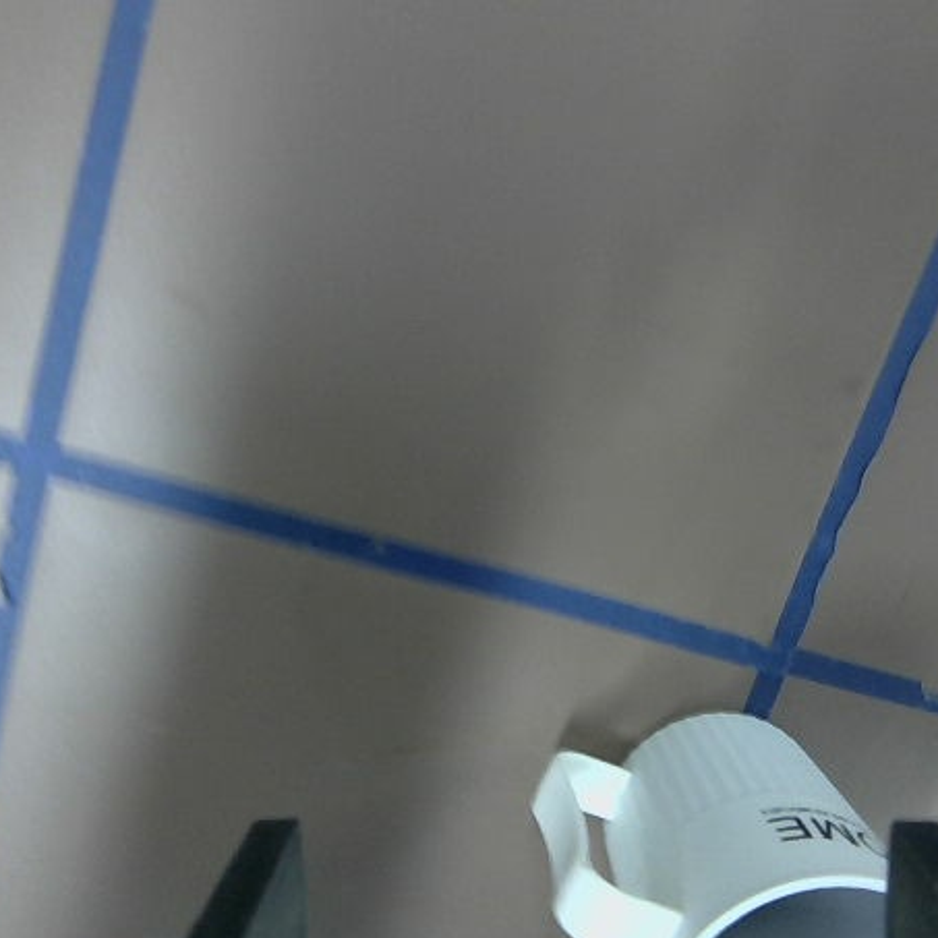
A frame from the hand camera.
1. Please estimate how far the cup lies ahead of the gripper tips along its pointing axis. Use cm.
Approximately 8.4cm.
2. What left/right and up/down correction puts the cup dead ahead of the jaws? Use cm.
4.8cm right and 4.8cm down.
